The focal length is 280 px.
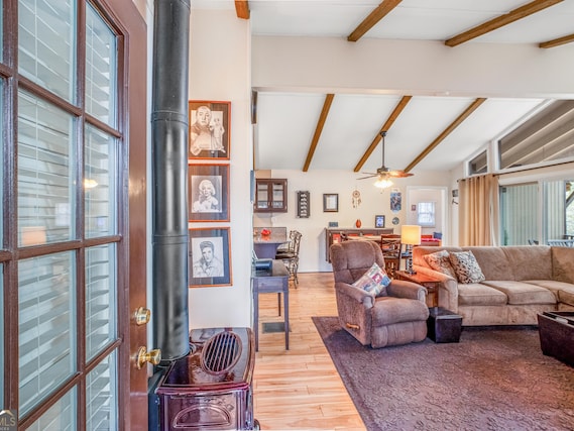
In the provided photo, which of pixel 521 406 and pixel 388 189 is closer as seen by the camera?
pixel 521 406

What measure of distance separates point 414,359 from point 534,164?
4638 millimetres

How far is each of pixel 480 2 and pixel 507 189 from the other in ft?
14.9

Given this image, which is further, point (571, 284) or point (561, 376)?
point (571, 284)

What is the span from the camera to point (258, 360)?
269 cm

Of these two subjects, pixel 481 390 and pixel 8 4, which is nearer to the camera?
pixel 8 4

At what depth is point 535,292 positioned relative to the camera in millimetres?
3476

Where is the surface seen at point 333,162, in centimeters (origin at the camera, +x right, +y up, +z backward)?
(105, 123, -656)

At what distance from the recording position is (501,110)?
5.07m

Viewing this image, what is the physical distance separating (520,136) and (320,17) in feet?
16.3

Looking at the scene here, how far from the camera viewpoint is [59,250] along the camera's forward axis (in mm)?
564

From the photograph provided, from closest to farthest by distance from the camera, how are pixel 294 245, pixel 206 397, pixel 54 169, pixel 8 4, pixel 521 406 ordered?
1. pixel 8 4
2. pixel 54 169
3. pixel 206 397
4. pixel 521 406
5. pixel 294 245

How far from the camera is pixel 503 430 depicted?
188cm

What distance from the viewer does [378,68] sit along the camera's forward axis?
3271mm

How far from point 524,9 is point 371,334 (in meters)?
3.32

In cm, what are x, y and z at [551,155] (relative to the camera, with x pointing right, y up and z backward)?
(445, 100, -497)

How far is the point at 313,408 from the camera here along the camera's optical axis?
2043 mm

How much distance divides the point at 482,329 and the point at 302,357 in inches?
92.1

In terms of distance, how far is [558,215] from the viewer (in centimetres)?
494

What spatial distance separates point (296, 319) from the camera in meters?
3.76

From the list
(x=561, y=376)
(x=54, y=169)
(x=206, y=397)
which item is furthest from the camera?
(x=561, y=376)

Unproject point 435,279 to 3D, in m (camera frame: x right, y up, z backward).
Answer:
(1.75, -0.75, -3.43)

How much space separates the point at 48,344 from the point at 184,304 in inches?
29.7
